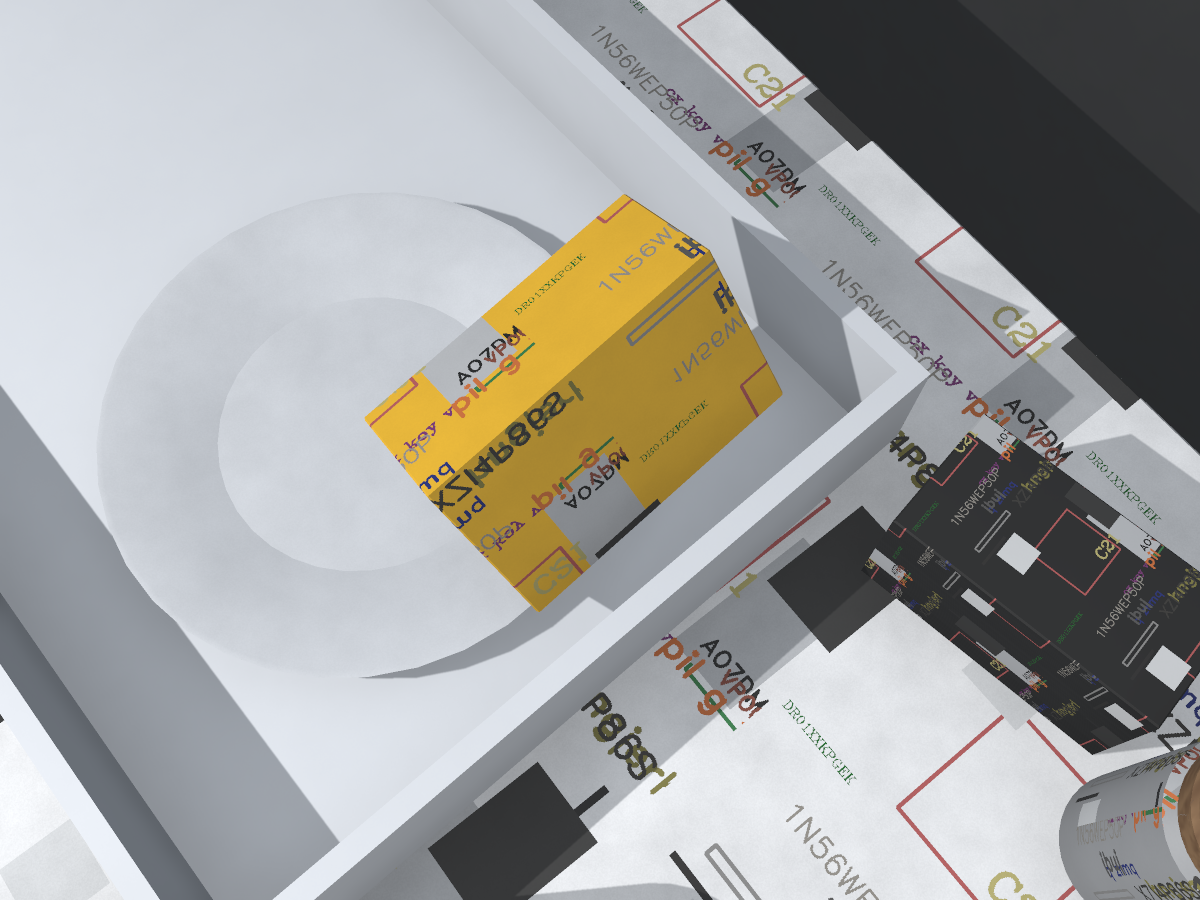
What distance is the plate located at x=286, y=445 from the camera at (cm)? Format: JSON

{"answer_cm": 62.5}

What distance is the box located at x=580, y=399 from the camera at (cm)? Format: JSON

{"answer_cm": 50.6}

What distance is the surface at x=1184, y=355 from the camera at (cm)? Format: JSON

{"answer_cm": 113.0}

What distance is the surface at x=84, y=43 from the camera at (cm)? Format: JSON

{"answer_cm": 72.6}

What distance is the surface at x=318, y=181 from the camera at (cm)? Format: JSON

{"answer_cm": 68.8}

